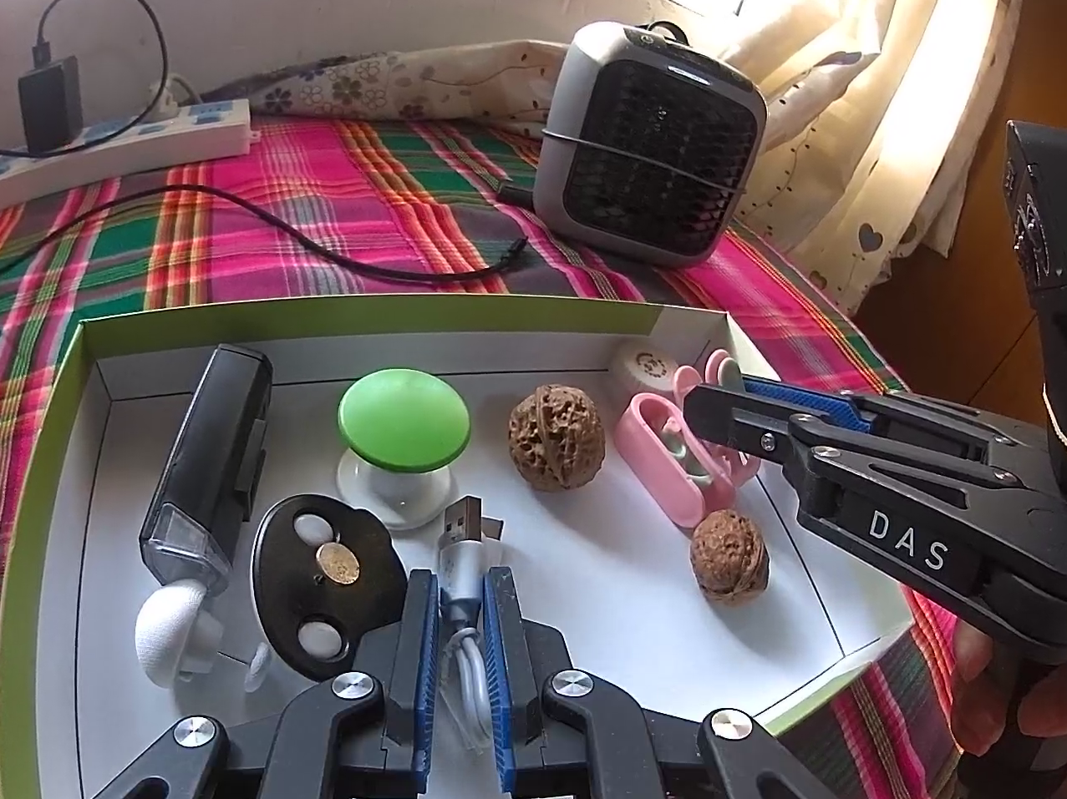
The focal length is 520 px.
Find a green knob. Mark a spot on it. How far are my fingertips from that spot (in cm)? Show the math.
Where the fingertips would meet: at (456, 586), depth ≈ 13.1 cm
Green knob: at (399, 417), depth ≈ 12.6 cm
Forward = object depth - fingertip depth = 12.6 - 13.1 = -0.5 cm
Right of the fingertips ≈ -1.4 cm
Down from the fingertips ≈ -4.3 cm
Distance = √(forward² + right² + down²) = √((-0.5)² + (-1.4)² + (-4.3)²) = 4.5 cm
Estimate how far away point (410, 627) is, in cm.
9.6
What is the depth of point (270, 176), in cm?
25.9
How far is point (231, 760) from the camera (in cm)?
6.4
